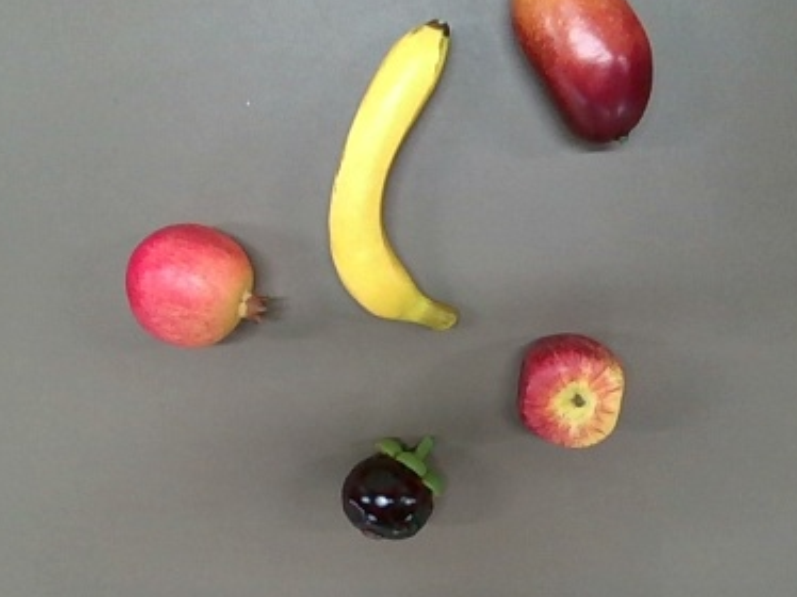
If I want a cropped picture showing the mango-like fruit at (580, 30) without the banana, should I cut from the right or left side?
Left.
Which image half, left or right, should the arm drop a lid in so it shares a side with the apple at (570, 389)?
Right.
If this image were projected onto a thin translucent screen, which side of the banana would the mango-like fruit at (580, 30) seem to be on, left or right, to someone standing behind the screen?
Left.
Which way should the camera pan to bring the apple to the middle of the frame: left or right?
Right.
